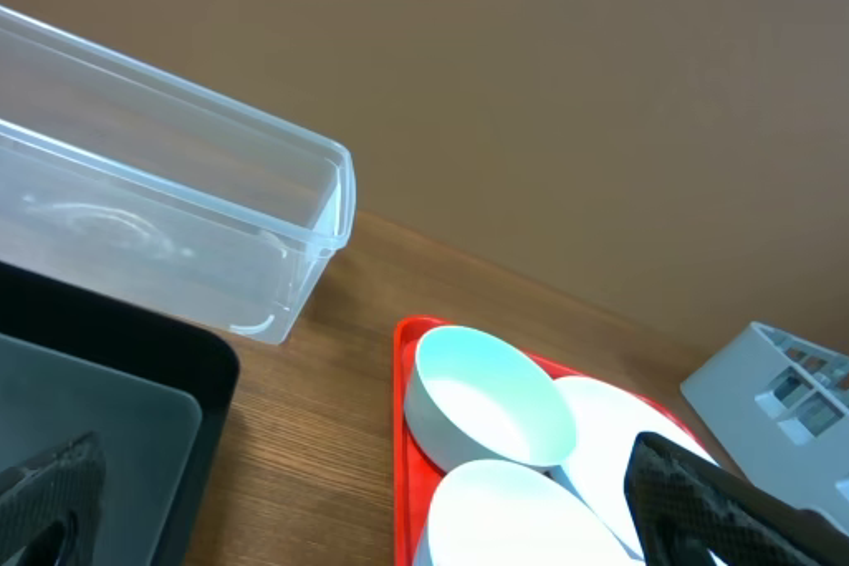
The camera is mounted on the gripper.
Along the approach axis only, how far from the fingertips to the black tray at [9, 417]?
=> 121 mm
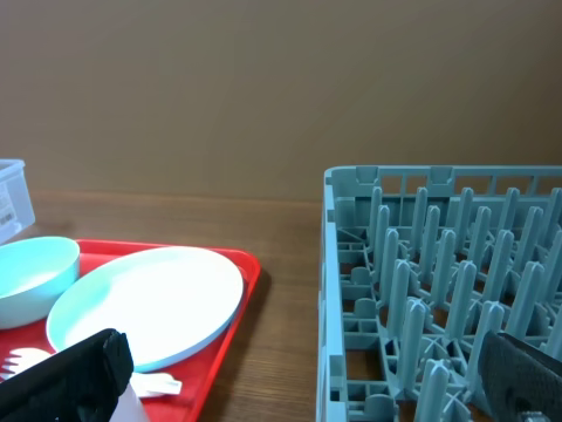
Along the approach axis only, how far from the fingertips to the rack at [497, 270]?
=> 234 mm
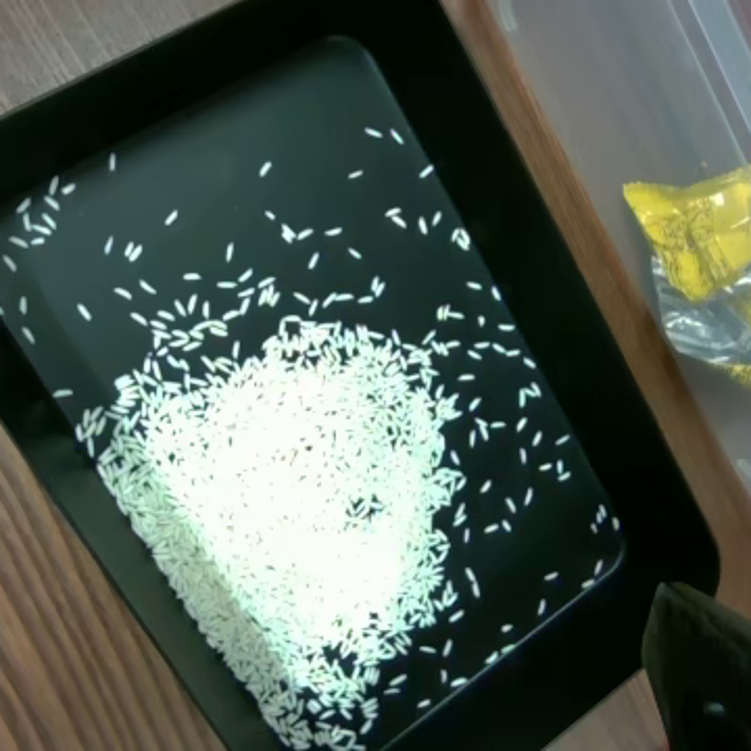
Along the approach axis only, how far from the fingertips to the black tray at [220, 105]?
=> 190 mm
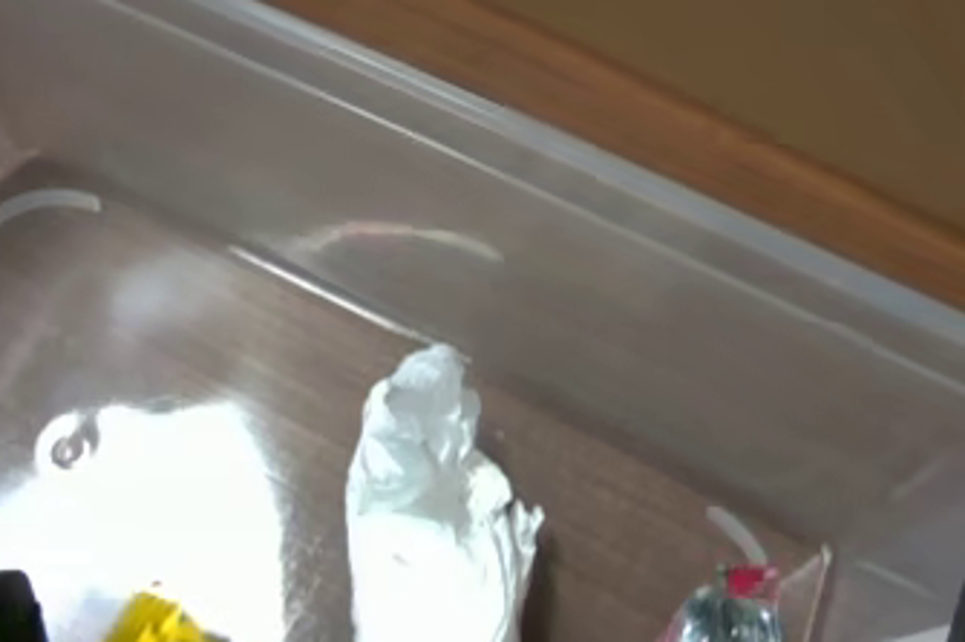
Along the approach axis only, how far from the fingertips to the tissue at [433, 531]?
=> 99 mm
